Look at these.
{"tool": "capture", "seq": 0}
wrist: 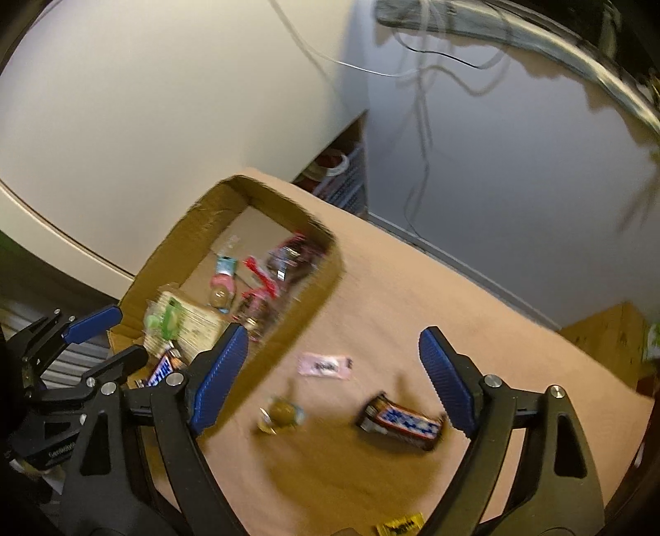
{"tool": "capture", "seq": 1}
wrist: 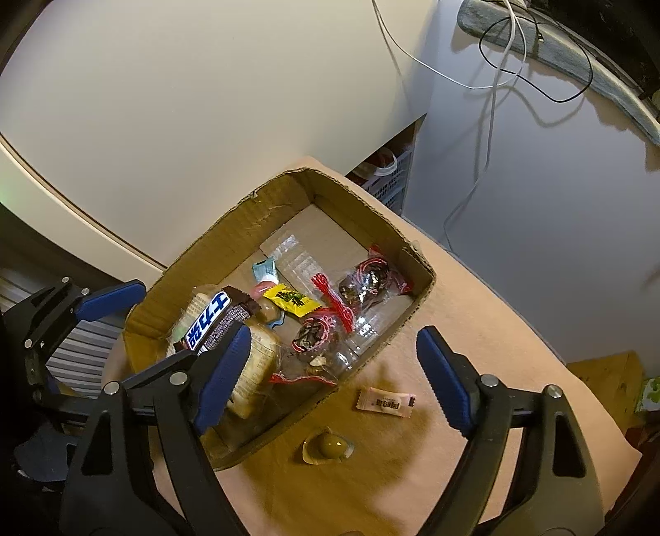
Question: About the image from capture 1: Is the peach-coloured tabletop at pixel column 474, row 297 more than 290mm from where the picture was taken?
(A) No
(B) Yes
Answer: (A)

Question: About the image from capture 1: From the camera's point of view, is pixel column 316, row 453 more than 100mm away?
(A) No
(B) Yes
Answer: (B)

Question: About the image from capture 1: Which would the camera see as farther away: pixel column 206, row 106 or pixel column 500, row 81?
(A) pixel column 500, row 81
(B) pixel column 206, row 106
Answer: (A)

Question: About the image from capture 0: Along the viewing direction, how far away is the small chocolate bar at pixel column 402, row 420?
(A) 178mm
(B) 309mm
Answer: (A)

